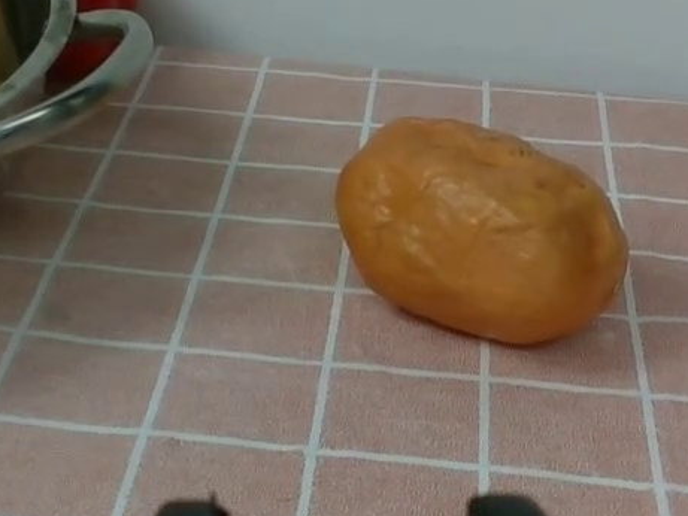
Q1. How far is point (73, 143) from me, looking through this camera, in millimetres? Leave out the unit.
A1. 532

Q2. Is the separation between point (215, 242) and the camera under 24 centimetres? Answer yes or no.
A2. no

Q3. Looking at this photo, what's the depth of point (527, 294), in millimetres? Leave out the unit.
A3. 401

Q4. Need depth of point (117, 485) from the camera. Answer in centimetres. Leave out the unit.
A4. 37.2

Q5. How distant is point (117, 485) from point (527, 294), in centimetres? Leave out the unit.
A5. 13.1

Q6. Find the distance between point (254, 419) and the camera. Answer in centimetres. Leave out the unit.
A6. 39.9

